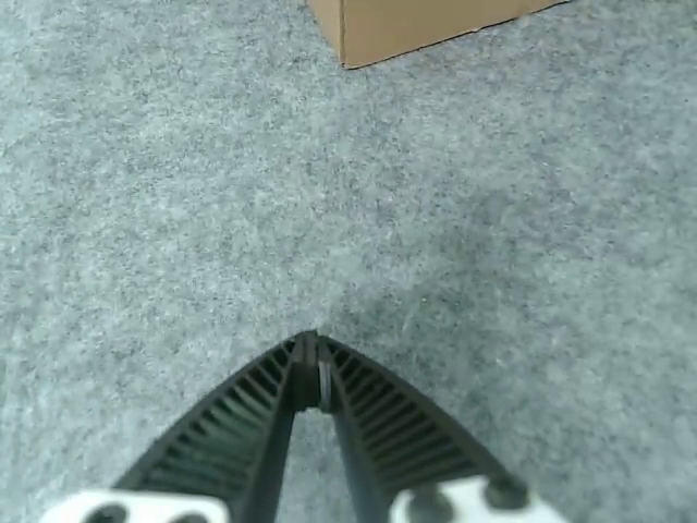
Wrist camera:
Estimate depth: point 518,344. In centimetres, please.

about 17 centimetres

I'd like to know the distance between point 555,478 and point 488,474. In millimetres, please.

about 94 millimetres

